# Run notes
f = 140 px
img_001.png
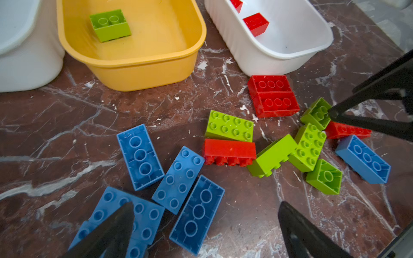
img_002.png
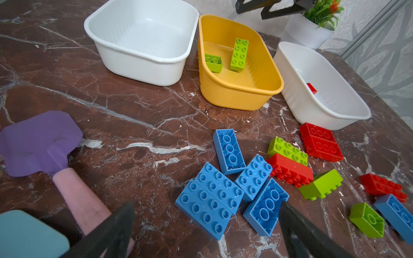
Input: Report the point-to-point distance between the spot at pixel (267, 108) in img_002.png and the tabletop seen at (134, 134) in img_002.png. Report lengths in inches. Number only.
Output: 10.9
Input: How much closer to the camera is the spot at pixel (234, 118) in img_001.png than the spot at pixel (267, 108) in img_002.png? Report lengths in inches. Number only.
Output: 5.0
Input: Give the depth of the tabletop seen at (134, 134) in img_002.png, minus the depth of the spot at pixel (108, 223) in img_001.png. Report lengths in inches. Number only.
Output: 5.6
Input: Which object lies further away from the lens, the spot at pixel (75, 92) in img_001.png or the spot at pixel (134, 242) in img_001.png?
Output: spot at pixel (75, 92) in img_001.png
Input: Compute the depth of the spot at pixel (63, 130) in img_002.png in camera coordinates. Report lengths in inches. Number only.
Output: 6.8
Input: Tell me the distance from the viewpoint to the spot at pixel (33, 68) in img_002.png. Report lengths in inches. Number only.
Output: 9.1
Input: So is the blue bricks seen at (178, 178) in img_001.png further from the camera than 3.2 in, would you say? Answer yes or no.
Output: yes
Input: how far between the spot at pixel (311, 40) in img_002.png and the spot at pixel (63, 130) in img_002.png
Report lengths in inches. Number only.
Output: 22.7
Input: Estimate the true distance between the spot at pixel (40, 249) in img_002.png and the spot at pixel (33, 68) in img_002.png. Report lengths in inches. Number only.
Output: 10.0
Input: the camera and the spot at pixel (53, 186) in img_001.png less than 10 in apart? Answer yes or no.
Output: yes
